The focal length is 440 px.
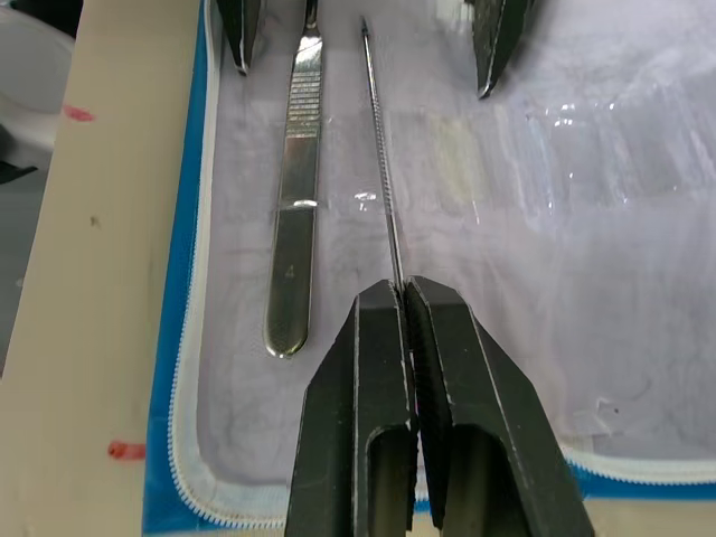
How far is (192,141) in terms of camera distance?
12.3 centimetres

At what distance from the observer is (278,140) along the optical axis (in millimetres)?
122

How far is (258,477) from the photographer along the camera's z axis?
3.92 inches

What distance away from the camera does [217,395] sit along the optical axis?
0.340ft

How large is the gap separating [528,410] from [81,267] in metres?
0.111

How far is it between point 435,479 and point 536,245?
0.077 metres

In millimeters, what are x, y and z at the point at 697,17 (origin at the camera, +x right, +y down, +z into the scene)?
(108, -78, 137)

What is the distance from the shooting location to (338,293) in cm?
11.3

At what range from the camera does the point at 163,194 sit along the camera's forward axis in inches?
4.72

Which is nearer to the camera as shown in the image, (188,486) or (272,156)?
(188,486)

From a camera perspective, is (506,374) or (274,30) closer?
(506,374)

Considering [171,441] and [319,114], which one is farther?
[319,114]

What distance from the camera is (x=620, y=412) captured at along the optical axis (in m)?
0.109

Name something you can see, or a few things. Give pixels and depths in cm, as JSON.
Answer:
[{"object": "thin probe", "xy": [378, 144], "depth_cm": 12.5}]

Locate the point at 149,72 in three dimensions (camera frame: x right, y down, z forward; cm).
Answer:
(-6.2, -5.8, 13.0)

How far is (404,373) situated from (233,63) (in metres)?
0.107

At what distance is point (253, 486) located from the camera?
9.9cm

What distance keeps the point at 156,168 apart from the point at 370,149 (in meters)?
0.060
